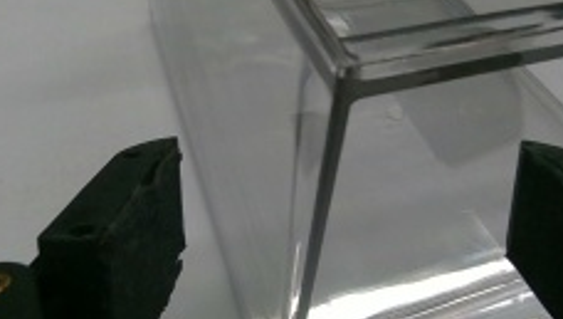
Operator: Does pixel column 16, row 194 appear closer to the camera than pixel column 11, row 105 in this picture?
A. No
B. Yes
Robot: B
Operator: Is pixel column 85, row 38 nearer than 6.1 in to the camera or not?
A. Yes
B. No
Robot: B
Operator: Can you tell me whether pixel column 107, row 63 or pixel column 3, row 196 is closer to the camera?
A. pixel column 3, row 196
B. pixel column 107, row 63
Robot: A
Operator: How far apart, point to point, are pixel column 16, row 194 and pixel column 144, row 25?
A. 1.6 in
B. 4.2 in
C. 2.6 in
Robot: B
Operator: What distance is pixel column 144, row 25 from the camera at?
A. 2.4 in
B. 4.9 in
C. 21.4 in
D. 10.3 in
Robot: D
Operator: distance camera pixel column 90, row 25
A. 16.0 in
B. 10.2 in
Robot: B
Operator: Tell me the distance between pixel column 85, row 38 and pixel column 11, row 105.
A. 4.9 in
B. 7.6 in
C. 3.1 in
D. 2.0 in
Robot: D
